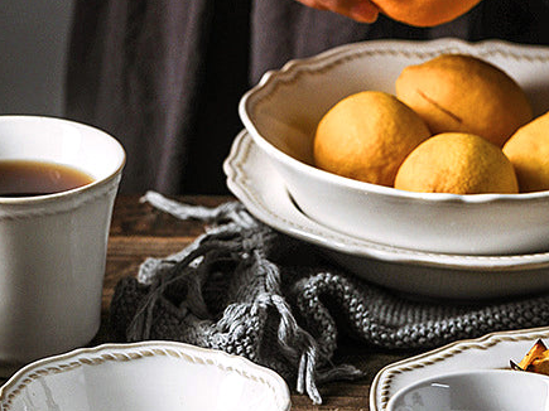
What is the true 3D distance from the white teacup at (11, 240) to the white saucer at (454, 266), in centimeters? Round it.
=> It comes to 21 cm.
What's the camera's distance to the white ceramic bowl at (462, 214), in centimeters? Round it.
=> Approximately 96 cm.
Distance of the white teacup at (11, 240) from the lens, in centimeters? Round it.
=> Estimated at 91 cm.
